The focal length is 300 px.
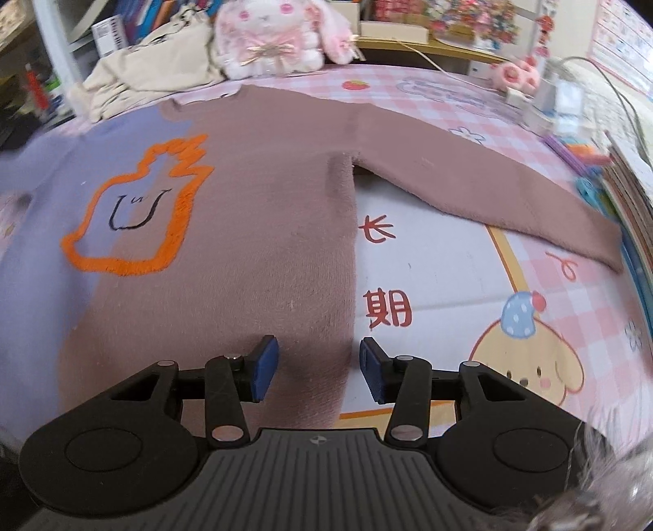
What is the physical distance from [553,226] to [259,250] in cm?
24.9

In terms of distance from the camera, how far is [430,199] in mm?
222

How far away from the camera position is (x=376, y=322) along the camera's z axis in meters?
0.177

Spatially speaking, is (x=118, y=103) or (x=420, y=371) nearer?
(x=420, y=371)

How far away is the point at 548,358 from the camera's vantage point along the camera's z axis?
15.4cm

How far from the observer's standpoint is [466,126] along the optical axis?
0.306m

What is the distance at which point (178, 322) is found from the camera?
0.173 m

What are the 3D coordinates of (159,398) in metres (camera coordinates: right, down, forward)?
(-0.041, 0.032, 0.067)

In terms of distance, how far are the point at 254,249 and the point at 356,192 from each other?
96 mm

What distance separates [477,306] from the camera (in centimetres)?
17.9

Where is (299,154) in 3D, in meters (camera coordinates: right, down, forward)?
(-0.015, -0.103, 0.252)

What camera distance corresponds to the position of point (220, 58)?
37.6 cm

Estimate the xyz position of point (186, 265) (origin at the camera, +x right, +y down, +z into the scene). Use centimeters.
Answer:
(-9.0, -0.5, 19.6)

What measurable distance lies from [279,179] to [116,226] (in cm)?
14.9

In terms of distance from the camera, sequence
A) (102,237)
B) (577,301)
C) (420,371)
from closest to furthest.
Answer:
(420,371) < (577,301) < (102,237)

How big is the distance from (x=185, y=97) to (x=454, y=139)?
0.388 m

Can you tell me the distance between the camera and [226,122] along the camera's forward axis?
0.990 feet

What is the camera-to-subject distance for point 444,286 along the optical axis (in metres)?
0.188

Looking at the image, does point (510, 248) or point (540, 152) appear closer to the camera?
point (510, 248)

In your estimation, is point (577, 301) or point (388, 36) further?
point (388, 36)

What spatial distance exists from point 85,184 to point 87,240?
0.109m

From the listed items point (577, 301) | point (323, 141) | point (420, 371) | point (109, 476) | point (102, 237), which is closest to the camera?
point (109, 476)

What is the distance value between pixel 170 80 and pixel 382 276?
476 mm
